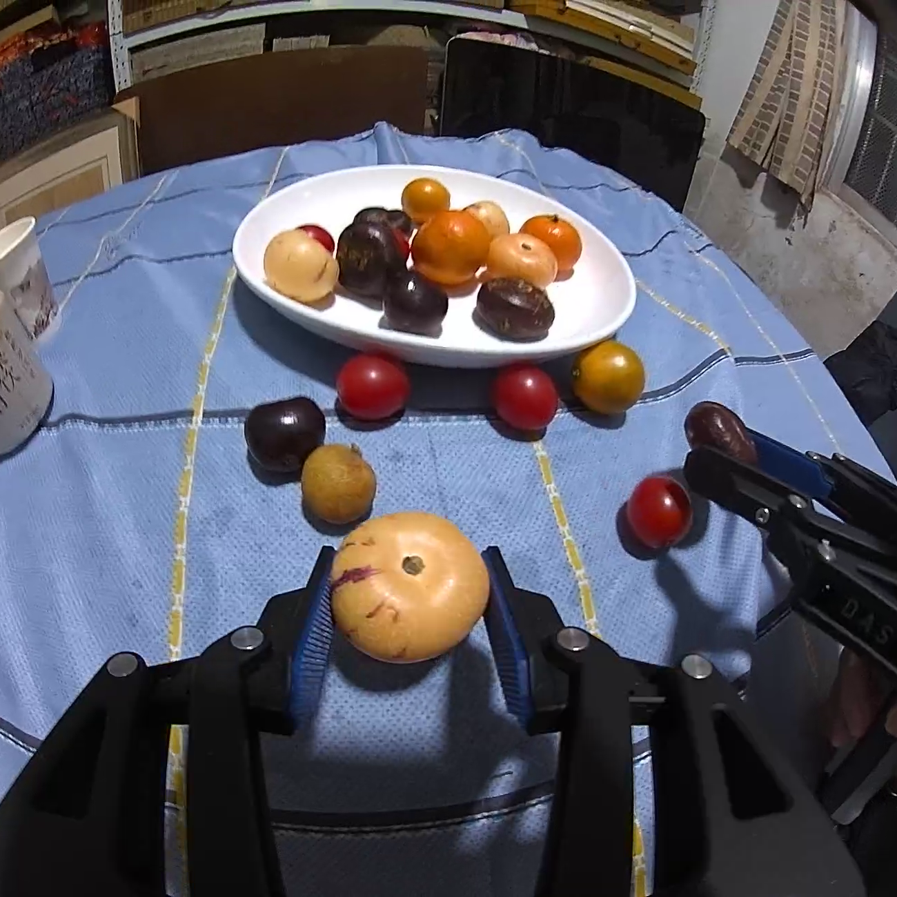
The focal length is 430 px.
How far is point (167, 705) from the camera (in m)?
0.062
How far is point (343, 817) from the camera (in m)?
0.100
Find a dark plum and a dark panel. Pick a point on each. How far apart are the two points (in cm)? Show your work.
Dark plum: at (284, 433), depth ≈ 15.4 cm
Dark panel: at (567, 111), depth ≈ 168.3 cm
Gap in the image plane ≈ 215.3 cm
Depth gap = 168.3 − 15.4 = 152.9 cm
Straight-line distance = √(gap in the image plane² + depth gap²) = √(215.3² + 152.9²) = 264.1 cm
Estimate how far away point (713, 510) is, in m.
0.172
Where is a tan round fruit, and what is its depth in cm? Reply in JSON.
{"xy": [412, 595], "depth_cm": 9.3}
